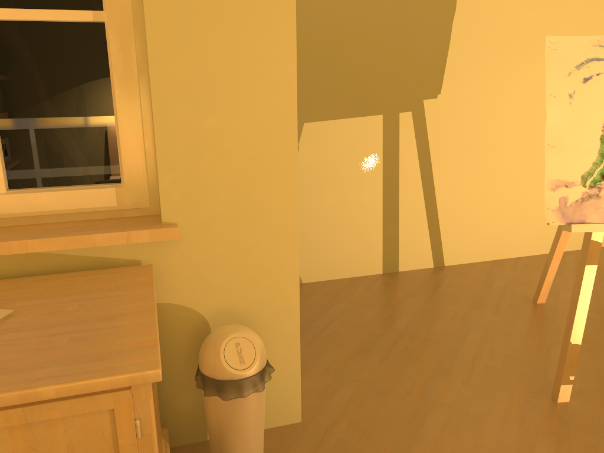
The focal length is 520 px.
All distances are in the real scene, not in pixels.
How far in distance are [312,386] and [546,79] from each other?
1563 mm

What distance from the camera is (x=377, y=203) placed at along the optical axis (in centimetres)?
347

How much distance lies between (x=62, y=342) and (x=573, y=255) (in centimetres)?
380

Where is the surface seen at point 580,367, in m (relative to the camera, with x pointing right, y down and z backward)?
(1.28, 0.65, -2.41)

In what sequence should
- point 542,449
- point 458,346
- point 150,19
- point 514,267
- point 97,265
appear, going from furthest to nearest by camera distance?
point 514,267 > point 458,346 > point 542,449 > point 97,265 > point 150,19

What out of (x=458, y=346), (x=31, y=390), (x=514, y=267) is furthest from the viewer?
(x=514, y=267)

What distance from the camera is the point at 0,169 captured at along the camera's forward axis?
1640 millimetres

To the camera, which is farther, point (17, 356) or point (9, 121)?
point (9, 121)

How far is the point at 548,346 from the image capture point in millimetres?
2600

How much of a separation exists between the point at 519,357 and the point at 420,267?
49.3 inches

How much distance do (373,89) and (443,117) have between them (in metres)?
0.54

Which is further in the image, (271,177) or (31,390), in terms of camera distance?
(271,177)

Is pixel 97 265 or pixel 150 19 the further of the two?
pixel 97 265

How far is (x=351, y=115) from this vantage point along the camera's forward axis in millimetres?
3259

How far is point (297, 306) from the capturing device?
1.91 meters

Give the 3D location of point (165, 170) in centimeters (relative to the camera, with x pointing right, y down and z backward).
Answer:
(-43, -18, -165)

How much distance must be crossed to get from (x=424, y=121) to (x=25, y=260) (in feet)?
8.45

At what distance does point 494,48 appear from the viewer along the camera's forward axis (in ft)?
11.2

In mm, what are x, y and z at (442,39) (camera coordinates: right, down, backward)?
(885, -1183, -3306)

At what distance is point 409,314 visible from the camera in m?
2.97

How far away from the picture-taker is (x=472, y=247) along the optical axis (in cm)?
377

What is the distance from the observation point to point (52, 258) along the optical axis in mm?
1623

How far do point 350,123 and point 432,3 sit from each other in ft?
2.91
